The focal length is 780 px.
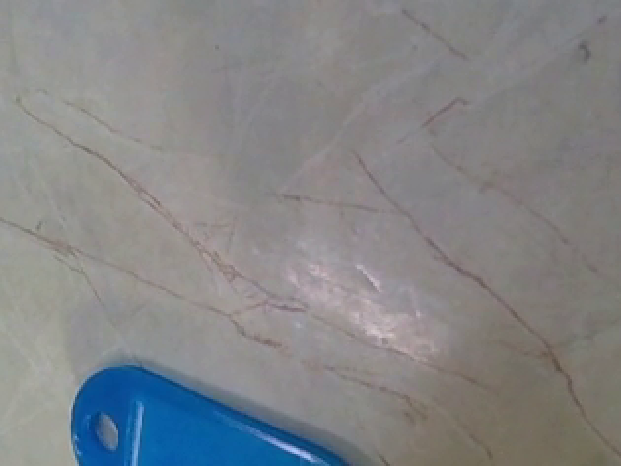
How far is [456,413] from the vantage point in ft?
0.264

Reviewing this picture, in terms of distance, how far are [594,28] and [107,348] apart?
7.3cm

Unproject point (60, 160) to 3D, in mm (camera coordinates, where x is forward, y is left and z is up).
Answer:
(104, 33, 9)

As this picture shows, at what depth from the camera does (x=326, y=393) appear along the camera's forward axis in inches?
3.49

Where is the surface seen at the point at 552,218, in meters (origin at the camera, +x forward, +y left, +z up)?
(0.072, -0.023, 0.001)

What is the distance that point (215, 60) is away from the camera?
8.8cm

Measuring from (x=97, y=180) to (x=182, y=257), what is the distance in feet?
0.051

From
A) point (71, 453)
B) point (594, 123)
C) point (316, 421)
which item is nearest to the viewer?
point (594, 123)

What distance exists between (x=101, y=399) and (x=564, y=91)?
7.3 centimetres

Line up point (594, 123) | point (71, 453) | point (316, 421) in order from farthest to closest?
point (71, 453)
point (316, 421)
point (594, 123)

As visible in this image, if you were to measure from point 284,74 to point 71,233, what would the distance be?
40 millimetres

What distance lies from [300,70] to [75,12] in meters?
0.032

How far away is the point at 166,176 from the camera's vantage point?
9.5 centimetres

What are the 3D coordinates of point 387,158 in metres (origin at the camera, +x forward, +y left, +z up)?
(0.080, -0.008, 0.007)

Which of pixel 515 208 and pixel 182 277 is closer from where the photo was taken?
pixel 515 208

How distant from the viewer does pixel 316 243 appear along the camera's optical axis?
8.6 centimetres

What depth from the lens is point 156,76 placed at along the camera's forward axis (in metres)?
0.093

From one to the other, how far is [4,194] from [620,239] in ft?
0.269

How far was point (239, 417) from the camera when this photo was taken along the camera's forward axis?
0.095 meters

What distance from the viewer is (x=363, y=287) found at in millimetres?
84

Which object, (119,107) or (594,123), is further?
(119,107)

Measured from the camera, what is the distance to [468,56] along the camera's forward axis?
0.074m
